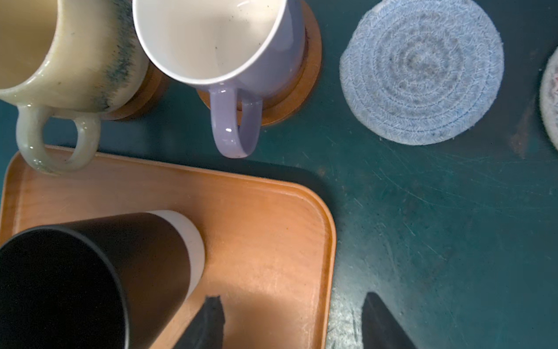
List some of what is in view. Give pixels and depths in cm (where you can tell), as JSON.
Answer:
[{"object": "bare rope coaster", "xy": [422, 66]}, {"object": "lavender mug", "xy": [218, 3], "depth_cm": 20.6}, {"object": "black mug", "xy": [80, 302]}, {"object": "orange tray", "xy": [263, 220], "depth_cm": 23.8}]

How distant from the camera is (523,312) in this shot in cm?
20.4

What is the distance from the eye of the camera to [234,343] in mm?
244

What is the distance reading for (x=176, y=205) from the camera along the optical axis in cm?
25.4

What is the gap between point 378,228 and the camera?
0.22 meters

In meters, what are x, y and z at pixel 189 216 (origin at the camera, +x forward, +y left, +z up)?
(0.251, 0.074, -0.032)

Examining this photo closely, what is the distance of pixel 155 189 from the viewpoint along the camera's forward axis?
25.8 centimetres

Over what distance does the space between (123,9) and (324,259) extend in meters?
0.22

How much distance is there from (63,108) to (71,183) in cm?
10.6

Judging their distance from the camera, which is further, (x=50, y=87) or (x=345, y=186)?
(x=345, y=186)

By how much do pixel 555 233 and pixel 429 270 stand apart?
3.28 inches

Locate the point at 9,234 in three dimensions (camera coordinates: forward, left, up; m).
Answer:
(0.290, 0.258, -0.053)

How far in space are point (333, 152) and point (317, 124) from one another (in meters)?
0.02

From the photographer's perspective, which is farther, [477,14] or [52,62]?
[477,14]

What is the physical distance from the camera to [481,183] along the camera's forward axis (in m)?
0.21

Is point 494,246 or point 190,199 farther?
point 190,199

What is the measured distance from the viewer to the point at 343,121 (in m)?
0.23

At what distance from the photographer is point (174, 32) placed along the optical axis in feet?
0.59
